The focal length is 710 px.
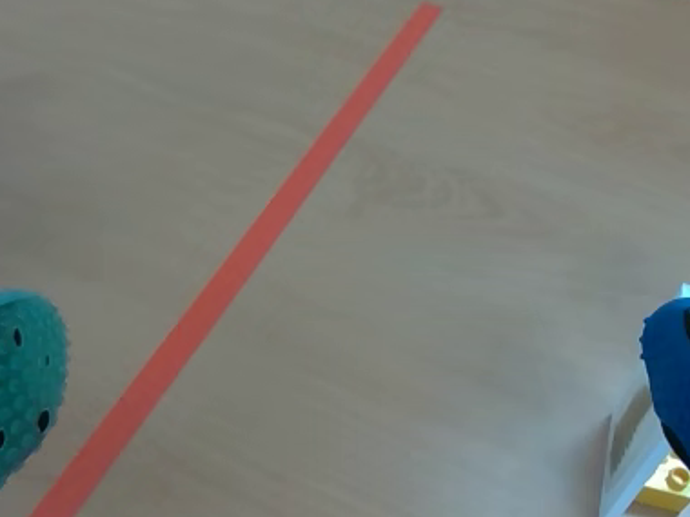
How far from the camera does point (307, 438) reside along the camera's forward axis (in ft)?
1.198

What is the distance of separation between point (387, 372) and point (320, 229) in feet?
0.365

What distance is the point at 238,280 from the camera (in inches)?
17.04

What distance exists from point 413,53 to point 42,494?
0.396 meters

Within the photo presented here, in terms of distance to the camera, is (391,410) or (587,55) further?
(587,55)

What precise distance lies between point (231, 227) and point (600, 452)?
25.8cm

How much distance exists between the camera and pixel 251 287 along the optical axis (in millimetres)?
429

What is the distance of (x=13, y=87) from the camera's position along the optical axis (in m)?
0.566

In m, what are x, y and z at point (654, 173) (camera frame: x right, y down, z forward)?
(0.208, -0.058, 0.463)

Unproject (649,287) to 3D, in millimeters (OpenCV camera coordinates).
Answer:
(181, 17, 406)

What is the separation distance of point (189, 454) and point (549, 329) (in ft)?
0.675

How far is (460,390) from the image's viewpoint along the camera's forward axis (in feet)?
1.229

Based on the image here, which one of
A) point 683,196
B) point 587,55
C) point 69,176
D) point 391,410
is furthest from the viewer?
point 587,55

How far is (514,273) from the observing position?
0.420 metres

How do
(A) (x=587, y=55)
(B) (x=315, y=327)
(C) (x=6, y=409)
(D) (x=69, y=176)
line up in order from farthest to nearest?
1. (A) (x=587, y=55)
2. (D) (x=69, y=176)
3. (B) (x=315, y=327)
4. (C) (x=6, y=409)

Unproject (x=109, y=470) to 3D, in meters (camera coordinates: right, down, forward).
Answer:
(-0.117, 0.107, 0.363)

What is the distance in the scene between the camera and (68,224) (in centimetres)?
47.2

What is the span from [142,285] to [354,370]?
0.141 m

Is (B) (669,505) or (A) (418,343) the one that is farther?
(A) (418,343)

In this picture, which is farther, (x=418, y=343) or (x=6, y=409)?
(x=418, y=343)

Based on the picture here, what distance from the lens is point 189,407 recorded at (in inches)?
15.03

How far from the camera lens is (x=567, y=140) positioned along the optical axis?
1.599 ft

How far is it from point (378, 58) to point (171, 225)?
0.211 m
